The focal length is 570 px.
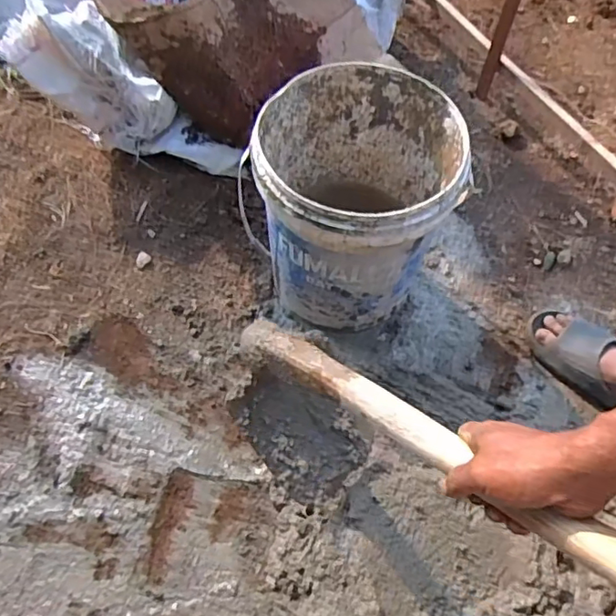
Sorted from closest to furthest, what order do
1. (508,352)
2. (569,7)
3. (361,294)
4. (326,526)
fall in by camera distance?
1. (326,526)
2. (361,294)
3. (508,352)
4. (569,7)

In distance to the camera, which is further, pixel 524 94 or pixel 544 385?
pixel 524 94

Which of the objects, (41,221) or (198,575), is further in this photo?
(41,221)

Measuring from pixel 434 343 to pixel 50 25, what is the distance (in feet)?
2.75

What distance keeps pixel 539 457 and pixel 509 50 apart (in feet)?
4.22

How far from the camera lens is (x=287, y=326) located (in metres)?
1.01

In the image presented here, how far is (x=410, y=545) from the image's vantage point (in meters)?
0.76

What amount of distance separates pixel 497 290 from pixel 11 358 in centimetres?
86.8

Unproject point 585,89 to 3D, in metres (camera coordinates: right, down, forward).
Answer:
(0.647, -0.509, 1.323)

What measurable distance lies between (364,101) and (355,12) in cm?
38.6

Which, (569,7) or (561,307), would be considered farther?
(569,7)

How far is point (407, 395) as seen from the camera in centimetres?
93.2

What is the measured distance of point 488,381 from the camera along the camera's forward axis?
969 millimetres

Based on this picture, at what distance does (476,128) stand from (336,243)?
2.218ft

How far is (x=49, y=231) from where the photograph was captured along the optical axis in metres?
1.07

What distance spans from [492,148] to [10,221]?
39.20 inches

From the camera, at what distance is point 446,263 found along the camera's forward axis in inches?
43.08

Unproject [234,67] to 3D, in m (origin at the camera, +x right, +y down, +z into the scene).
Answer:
(-0.127, -0.417, 0.986)

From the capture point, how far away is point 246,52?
101.9cm

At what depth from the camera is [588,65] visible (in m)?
1.36

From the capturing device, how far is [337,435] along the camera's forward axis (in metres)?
0.79

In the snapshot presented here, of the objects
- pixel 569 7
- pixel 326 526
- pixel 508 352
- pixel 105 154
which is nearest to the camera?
pixel 326 526

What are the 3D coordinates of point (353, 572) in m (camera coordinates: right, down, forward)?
(0.059, 0.346, 0.741)
